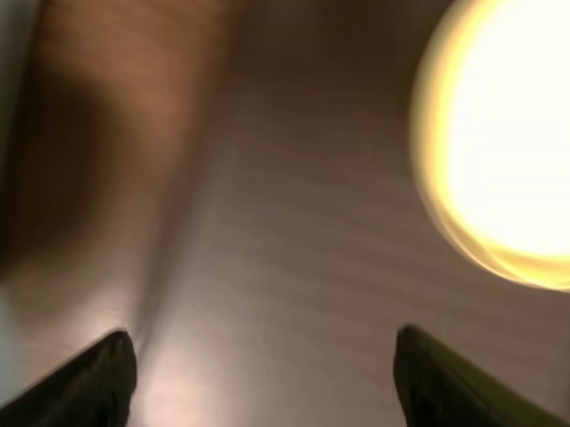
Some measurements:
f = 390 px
Operator: Please say if the yellow plate seen at (x=527, y=138) is on the left or right of the tool.
Robot: Right
Operator: How much more forward travel do the fingers need to be level with the yellow plate seen at (x=527, y=138)? Round it.
Robot: 15cm
Operator: on the wrist cam picture how far up or down is the yellow plate seen at (x=527, y=138) from where the fingers aim
Round it.
Robot: Up by 1cm
